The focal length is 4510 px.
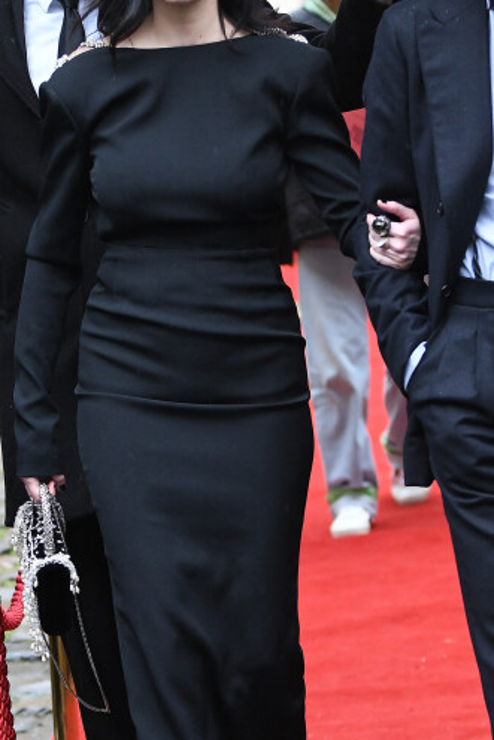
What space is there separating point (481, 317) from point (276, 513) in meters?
0.81

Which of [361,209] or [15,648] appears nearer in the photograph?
[361,209]

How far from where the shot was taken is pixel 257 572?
8249mm

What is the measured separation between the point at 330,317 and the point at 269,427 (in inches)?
307

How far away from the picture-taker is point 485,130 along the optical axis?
24.8 ft

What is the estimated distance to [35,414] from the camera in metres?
8.42

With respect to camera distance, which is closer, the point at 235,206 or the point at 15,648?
the point at 235,206

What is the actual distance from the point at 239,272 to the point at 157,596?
614 millimetres

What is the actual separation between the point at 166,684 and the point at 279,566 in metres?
0.31

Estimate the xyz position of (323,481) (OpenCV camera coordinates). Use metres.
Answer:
(0.31, 0.45, 18.34)

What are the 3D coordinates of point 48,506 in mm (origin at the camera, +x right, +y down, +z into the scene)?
(-372, 256, 8434)

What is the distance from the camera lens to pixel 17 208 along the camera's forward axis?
9.03 meters

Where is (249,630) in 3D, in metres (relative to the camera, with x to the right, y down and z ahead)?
(0.01, 0.48, 8.26)

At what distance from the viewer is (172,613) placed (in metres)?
8.19

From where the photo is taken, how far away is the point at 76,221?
8.44m

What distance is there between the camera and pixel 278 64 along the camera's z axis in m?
8.29

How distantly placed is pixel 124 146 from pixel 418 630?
5.91 metres

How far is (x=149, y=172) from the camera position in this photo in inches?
321

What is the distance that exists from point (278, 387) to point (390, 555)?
24.4 ft

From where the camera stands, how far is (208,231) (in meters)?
8.24
